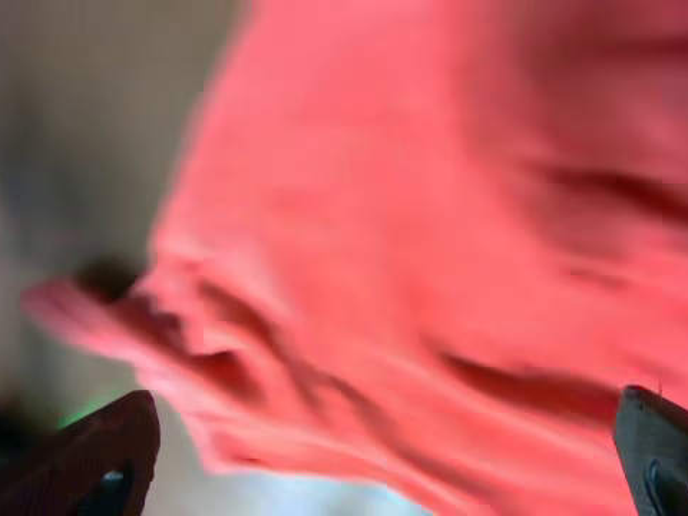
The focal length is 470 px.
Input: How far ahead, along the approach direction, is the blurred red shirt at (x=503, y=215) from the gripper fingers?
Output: 0.088 metres more.
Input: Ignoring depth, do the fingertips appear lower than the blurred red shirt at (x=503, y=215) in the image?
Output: Yes.
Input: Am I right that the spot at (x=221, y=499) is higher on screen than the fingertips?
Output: No.
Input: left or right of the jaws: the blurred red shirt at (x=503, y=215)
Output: Right for the blurred red shirt at (x=503, y=215).
